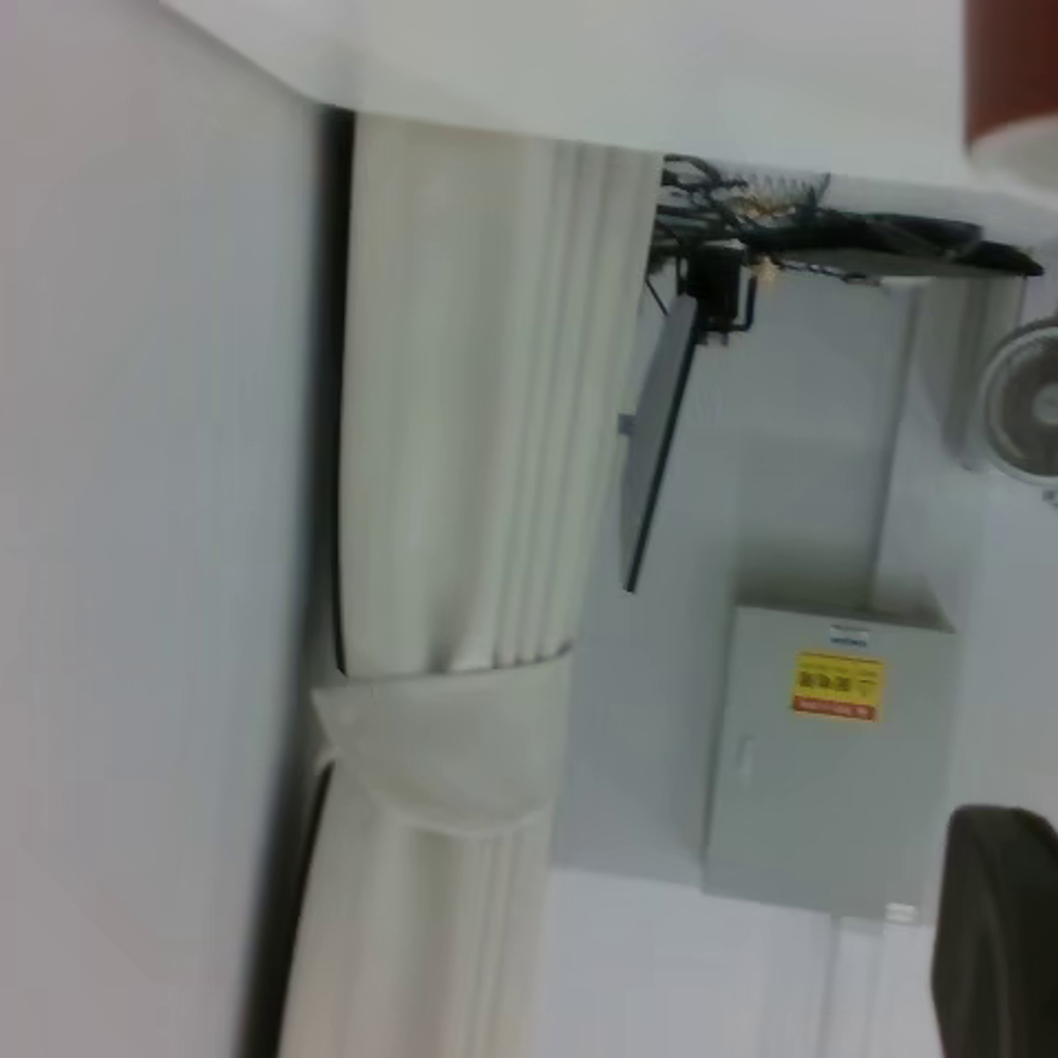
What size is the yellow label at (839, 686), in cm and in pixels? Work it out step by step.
Actual size ≈ 27.7 cm
Endpoints: (793, 682), (881, 691)
Size in pixels = √((881 - 793)² + (691 - 682)²) = 88 px
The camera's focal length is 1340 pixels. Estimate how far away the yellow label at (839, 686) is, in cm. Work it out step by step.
Depth = focal length × actual size / size in pixels = 1340 × 27.7 / 88 = 421.8 cm
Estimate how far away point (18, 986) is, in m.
0.577
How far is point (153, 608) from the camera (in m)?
0.670
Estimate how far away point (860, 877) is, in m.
4.365
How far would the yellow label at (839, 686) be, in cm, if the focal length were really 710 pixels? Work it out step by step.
Depth = focal length × actual size / size in pixels = 710 × 27.7 / 88 = 223.5 cm
